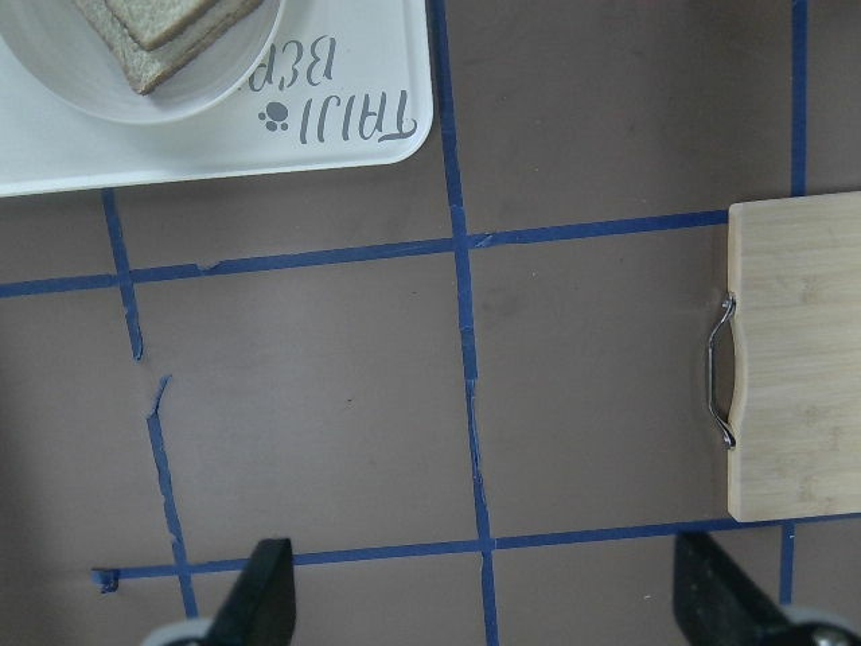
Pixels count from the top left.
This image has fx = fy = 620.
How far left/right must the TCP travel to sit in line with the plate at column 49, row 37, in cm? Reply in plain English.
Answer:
About 27.1 cm left, I think.
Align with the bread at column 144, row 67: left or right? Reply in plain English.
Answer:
left
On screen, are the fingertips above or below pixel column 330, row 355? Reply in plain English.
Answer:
In the 2D image, the fingertips are below pixel column 330, row 355.
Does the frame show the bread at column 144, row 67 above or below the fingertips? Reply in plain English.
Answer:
In the frame, the bread at column 144, row 67 is above the fingertips.
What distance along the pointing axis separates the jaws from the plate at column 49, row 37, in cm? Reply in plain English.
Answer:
27.7 cm ahead.
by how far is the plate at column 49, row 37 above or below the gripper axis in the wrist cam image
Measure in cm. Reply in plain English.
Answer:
Target offset 22.6 cm up.
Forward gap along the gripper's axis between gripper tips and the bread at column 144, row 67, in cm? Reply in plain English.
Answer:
Close to 25.9 cm.
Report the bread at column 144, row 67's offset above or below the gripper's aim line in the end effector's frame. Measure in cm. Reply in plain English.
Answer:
20.0 cm up.
